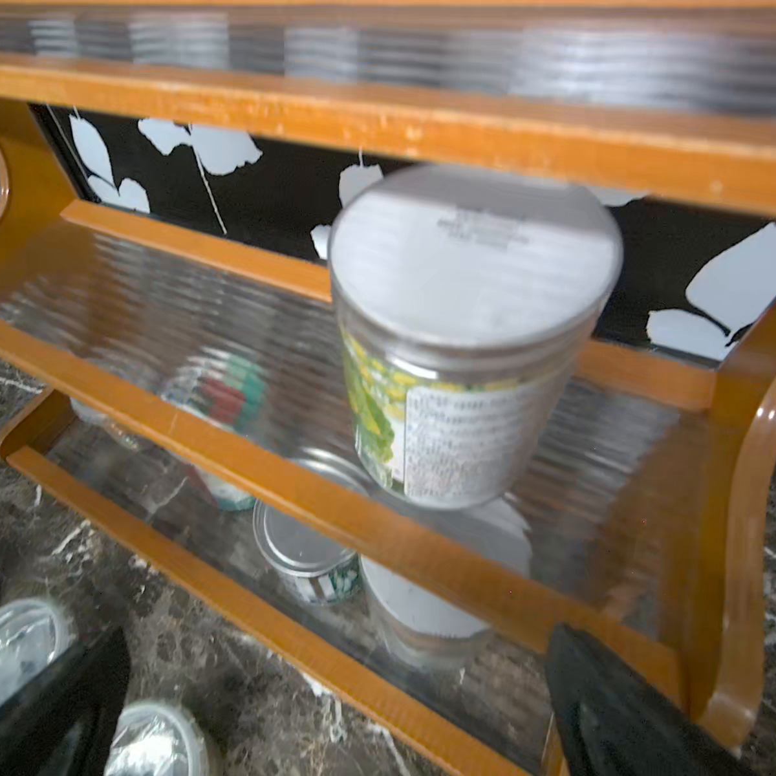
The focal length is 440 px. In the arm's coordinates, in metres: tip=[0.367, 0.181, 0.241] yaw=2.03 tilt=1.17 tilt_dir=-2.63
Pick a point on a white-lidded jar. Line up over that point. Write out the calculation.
White-lidded jar: at (476, 260)
Where the gripper would land: (376, 740)
Gap right in the image: about 0.044 m
Gap up in the image: about 0.087 m
Image right, in the arm's axes = (cos(yaw), sin(yaw)) = (cos(2.03), sin(2.03)) = (-0.443, 0.896)
Image up, in the arm's axes = (-sin(yaw), cos(yaw)) = (-0.896, -0.443)
Move = gap right * image right + gap up * image up = 0.044 * (-0.443, 0.896) + 0.087 * (-0.896, -0.443) = (-0.097, 0.001) m
New position = tip + move = (0.367, 0.181) + (-0.097, 0.001) = (0.270, 0.182) m
Length of the move = sqrt((-0.097)^2 + 0.001^2) = 0.097 m
Lined up before moving (within 0.02 m)? 0.097 >= 0.02, so no
